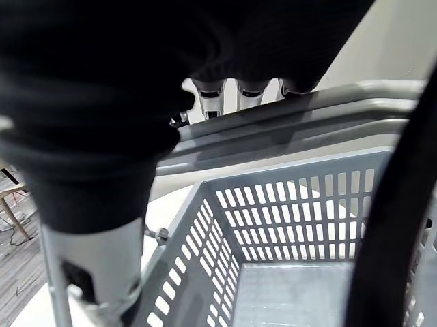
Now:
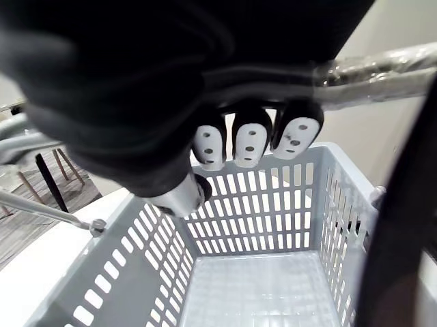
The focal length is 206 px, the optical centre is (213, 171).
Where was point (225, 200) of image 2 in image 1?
[267, 211]
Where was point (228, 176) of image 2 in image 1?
[270, 186]
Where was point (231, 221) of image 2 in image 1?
[272, 232]
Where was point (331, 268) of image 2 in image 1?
hidden
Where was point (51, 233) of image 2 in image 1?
hidden
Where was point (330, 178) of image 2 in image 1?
hidden
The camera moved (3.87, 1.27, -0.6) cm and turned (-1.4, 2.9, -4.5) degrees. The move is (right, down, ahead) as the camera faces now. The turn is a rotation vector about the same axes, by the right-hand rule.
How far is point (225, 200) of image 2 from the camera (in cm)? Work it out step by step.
Same point in image 1: (267, 211)
Lens distortion: small
Corrected for the turn = (267, 211) rotated by (1.4, -2.9, 4.5) degrees = (253, 209)
Parallax in x = 253 − 225 = 28 px
Pixels from centre = 253 − 213 = 40 px
Depth = (focal length × move right − pixels from centre × move ahead) / parallax = (206 × 3.87 − 40 × (-0.6)) / 28 = (797.22 − (-24)) / 28 = 821.22 / 28 = 29.3 cm
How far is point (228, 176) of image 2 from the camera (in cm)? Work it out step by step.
Same point in image 1: (270, 186)
Lens distortion: small
Corrected for the turn = (270, 186) rotated by (1.4, -2.9, 4.5) degrees = (258, 185)
Parallax in x = 258 − 228 = 30 px
Pixels from centre = 258 − 213 = 45 px
Depth = (focal length × move right − pixels from centre × move ahead) / parallax = (206 × 3.87 − 45 × (-0.6)) / 30 = (797.22 − (-27)) / 30 = 824.22 / 30 = 27.5 cm
